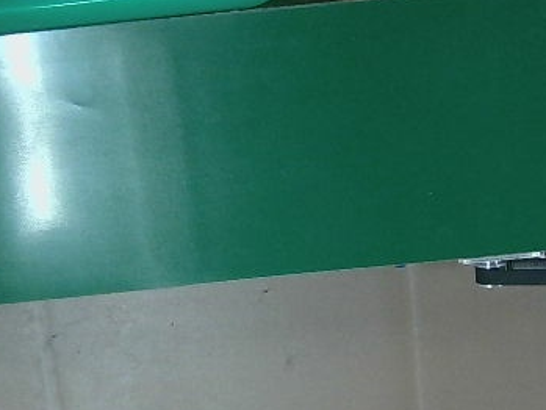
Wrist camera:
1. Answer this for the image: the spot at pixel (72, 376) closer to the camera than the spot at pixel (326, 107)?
no
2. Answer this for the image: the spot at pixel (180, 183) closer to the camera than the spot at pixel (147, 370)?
yes
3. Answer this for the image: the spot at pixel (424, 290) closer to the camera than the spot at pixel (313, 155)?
no
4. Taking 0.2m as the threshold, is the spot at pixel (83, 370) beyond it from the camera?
yes
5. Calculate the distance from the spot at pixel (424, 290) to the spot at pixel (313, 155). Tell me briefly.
approx 0.144m
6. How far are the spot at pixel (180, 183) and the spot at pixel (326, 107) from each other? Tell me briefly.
Estimated: 0.091m.
